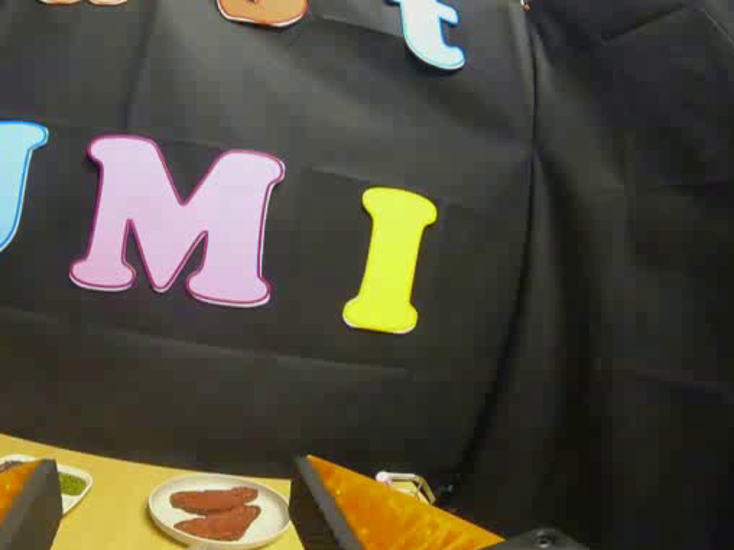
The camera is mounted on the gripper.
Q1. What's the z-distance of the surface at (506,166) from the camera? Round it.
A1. 39 inches.

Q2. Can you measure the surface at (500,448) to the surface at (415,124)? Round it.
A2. 30 inches.

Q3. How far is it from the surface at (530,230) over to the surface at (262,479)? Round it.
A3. 31 inches.

